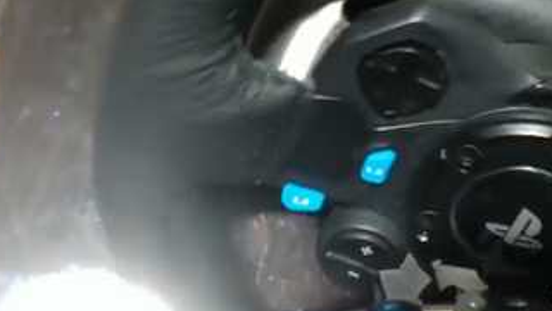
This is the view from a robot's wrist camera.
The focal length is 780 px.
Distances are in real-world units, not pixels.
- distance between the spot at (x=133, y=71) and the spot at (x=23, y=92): 7.9 inches
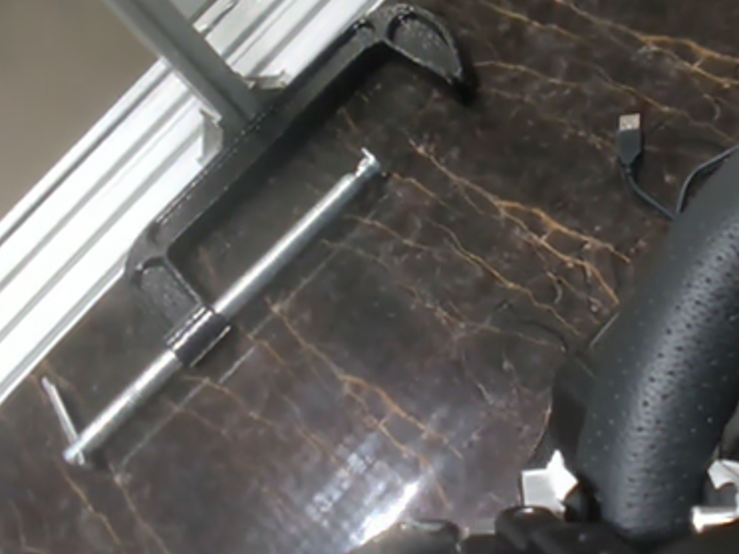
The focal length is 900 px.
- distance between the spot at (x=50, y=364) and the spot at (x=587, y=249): 15.9 inches
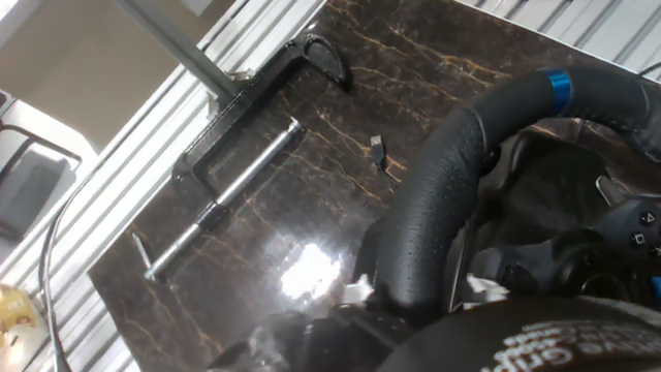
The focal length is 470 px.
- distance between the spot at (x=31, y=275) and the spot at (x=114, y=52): 51.6 inches
